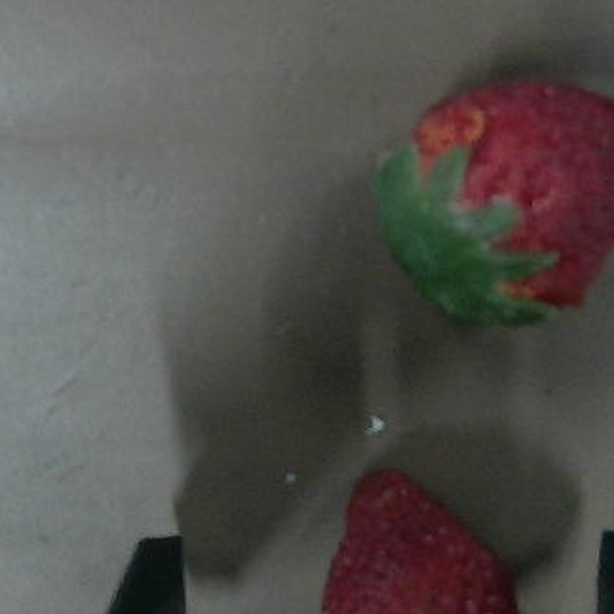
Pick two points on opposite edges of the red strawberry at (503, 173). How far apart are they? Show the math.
True size: about 3.0 cm
Edges: (501, 84), (507, 322)
Size in pixels = sqrt((507 - 501)^2 + (322 - 84)^2) = 238 px
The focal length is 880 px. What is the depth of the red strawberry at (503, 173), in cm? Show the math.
Distance = focal length * true size / size in pixels = 880 * 3.0 / 238 = 11.1 cm
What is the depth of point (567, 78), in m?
0.129
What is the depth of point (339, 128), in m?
0.130
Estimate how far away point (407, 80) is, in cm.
12.9
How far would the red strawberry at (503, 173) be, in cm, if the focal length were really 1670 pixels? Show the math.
Distance = focal length * true size / size in pixels = 1670 * 3.0 / 238 = 21.1 cm
